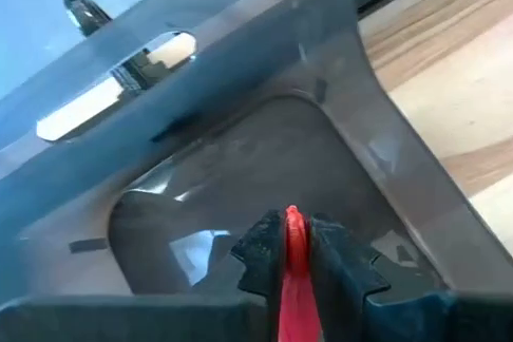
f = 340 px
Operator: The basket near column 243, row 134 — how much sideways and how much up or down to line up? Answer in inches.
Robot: Left by 0.9in / up by 0.6in
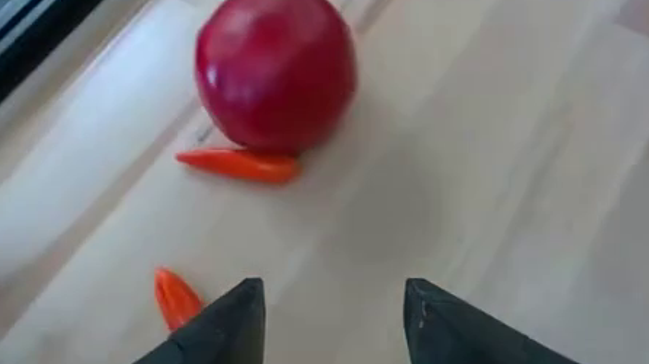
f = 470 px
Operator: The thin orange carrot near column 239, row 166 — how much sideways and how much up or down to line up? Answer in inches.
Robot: Left by 1.4in / up by 0.3in
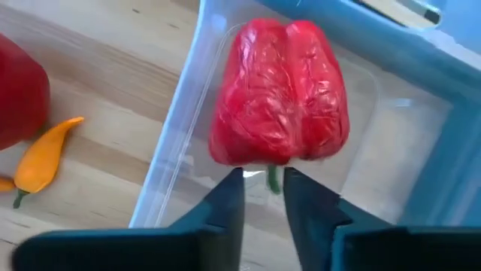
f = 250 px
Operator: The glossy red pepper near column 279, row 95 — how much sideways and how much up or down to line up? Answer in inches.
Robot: Right by 0.1in / up by 1.5in
